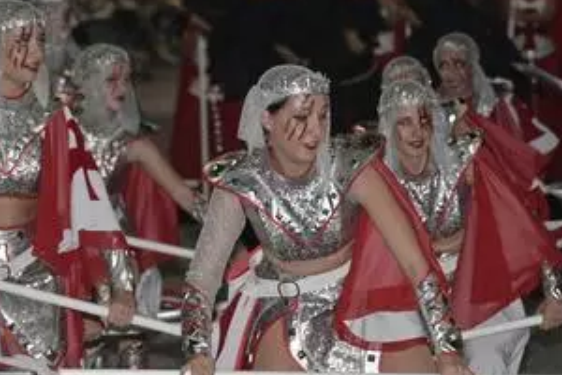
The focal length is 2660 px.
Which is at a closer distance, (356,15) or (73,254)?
(73,254)

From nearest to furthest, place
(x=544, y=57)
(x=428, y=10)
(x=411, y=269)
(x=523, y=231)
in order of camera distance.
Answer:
(x=411, y=269)
(x=523, y=231)
(x=428, y=10)
(x=544, y=57)

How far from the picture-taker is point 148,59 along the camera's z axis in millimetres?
32362

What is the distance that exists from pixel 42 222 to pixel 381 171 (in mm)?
1160

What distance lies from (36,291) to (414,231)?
124cm

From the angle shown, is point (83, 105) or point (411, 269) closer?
point (411, 269)

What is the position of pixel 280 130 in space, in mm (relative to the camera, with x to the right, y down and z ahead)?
(-3, -171, 7981)

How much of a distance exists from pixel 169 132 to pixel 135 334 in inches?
537

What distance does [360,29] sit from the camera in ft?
50.5

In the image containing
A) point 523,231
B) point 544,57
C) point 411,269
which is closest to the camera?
point 411,269

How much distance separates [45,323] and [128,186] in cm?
314

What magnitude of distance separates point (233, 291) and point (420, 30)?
16.4ft

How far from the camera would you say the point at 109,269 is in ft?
28.3

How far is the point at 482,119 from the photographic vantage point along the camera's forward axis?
10.5 m

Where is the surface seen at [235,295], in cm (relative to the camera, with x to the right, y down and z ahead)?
(-14, 34, 833)

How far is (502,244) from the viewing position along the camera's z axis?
9.27m

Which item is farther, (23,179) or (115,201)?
(115,201)

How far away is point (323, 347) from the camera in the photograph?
8.02m

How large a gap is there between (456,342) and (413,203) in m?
1.09

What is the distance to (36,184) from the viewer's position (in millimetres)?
8507

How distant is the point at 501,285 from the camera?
9.25m

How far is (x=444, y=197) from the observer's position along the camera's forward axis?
364 inches

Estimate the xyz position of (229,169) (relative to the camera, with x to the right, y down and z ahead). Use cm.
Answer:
(-16, -5, 805)
